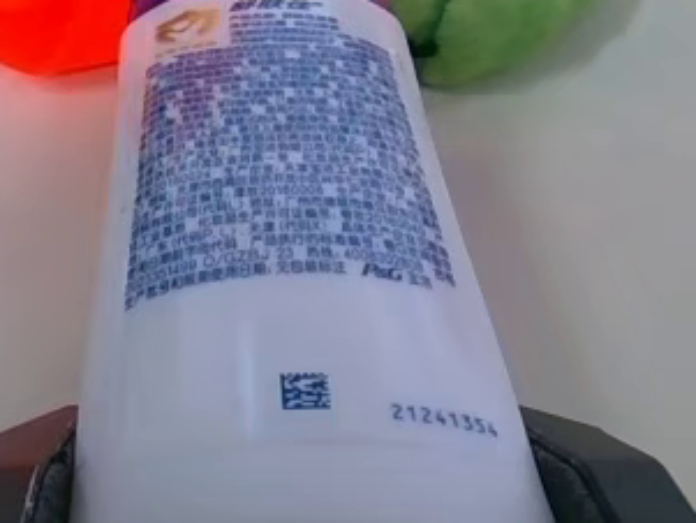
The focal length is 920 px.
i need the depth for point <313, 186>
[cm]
approx. 9.5 centimetres
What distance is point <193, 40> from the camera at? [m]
approx. 0.122 metres
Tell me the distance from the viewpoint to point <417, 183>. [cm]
approx. 10.5 centimetres
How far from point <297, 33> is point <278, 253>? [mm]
approx. 45 millimetres
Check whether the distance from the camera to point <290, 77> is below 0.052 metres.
no
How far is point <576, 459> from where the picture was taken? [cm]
approx. 7.8 centimetres
